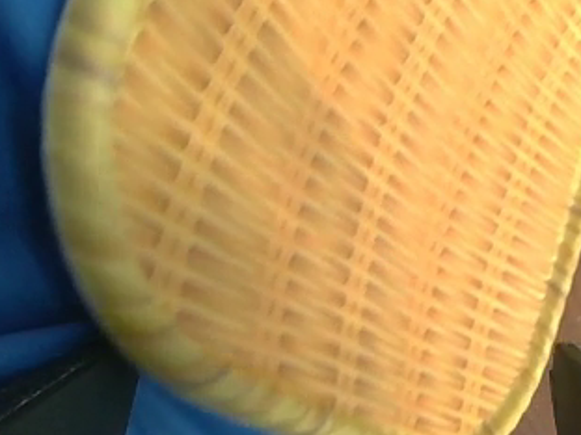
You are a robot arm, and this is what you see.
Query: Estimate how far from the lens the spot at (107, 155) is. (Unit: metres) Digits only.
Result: 0.129
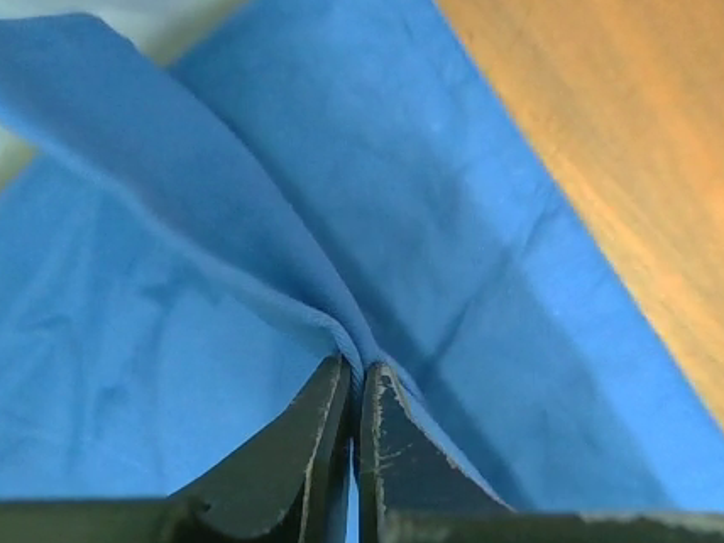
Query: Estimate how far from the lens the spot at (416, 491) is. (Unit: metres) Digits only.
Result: 0.077
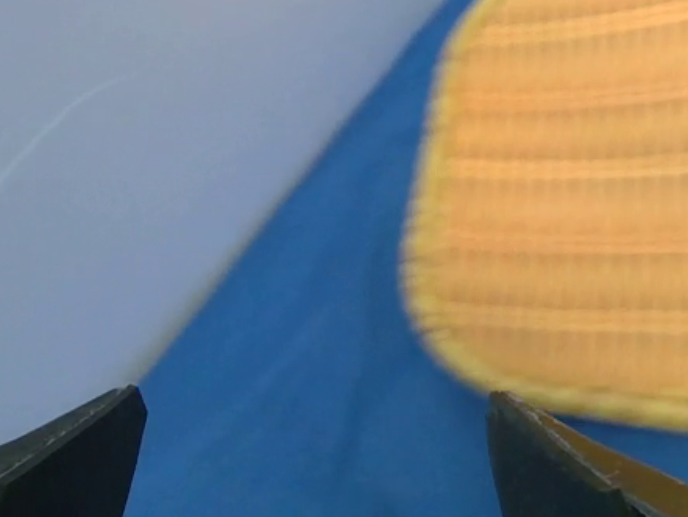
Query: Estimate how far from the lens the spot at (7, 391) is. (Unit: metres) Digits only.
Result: 0.298
